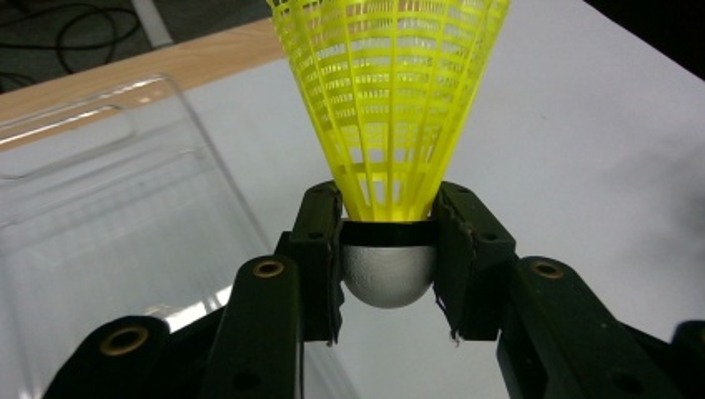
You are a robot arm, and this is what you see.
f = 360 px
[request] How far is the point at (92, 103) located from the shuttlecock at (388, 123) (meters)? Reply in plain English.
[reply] About 0.362 m apart.
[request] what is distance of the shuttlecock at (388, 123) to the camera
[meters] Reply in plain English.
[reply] Estimated at 0.075 m.
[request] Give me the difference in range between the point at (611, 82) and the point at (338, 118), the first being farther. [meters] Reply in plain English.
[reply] By about 0.319 m.
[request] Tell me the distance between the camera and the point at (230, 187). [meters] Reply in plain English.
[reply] 0.290 m, roughly.
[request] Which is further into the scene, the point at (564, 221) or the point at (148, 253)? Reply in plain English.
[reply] the point at (564, 221)
